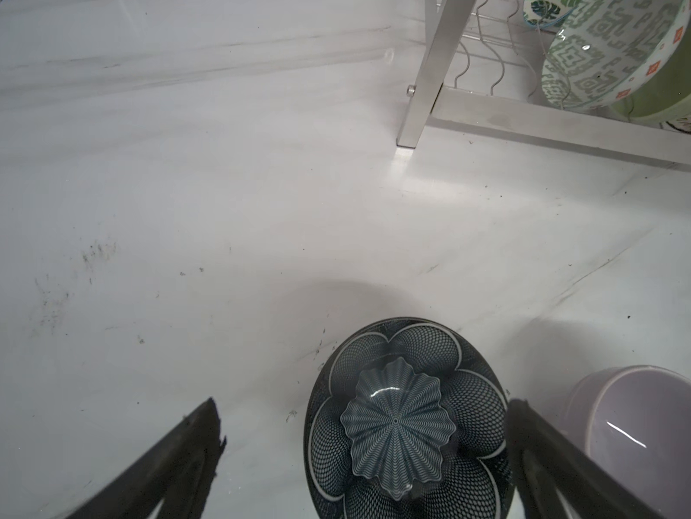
Is the camera more than 40 centimetres away from the surface at <28, 381>?
nope
Is the camera more than 15 centimetres away from the surface at <383, 429>?
yep
Is the camera more than 3 centimetres away from the surface at <135, 492>?
yep
Is the camera more than 12 centimetres away from the surface at <123, 433>?
yep
Is the camera more than 9 centimetres away from the surface at <26, 398>?
yep
Is the camera more than 20 centimetres away from the surface at <536, 134>?
yep
